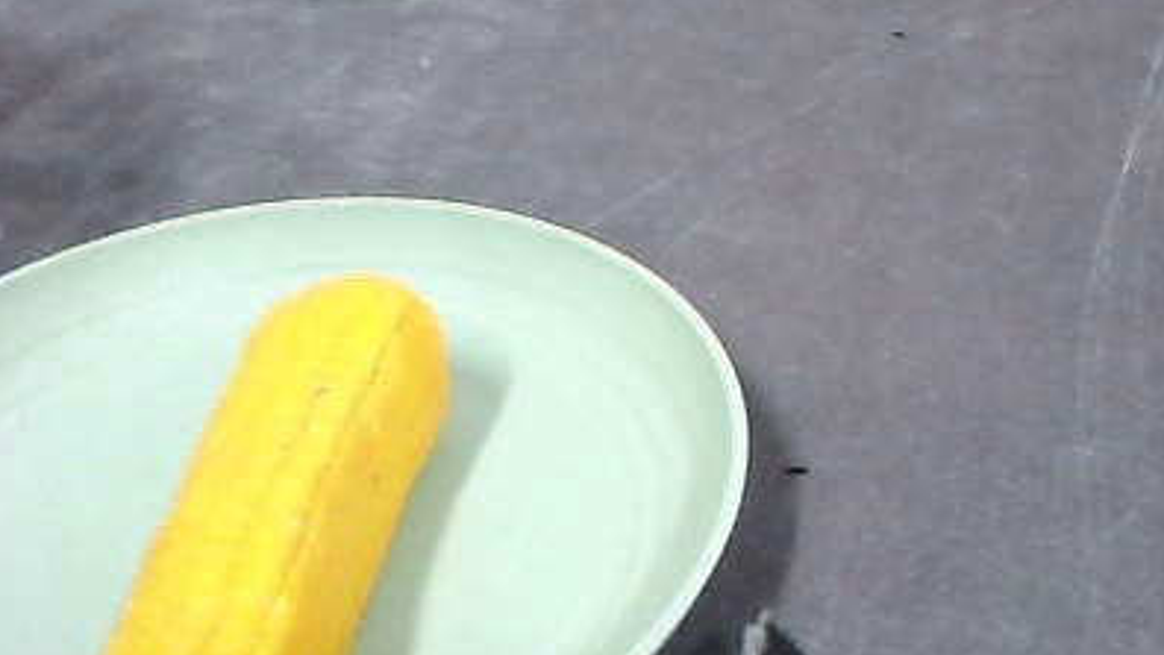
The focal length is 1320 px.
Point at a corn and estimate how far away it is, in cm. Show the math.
Position in the image: (227, 650)
Opposite edges: (166, 518), (365, 605)
Apparent span = √((365 − 166)² + (605 − 518)²) = 217 px
Actual span ≈ 3.8 cm
Depth = focal length × actual span / apparent span = 1320 × 3.8 / 217 = 23.1 cm
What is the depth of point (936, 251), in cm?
37.4
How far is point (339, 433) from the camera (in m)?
0.255
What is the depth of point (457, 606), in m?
0.266
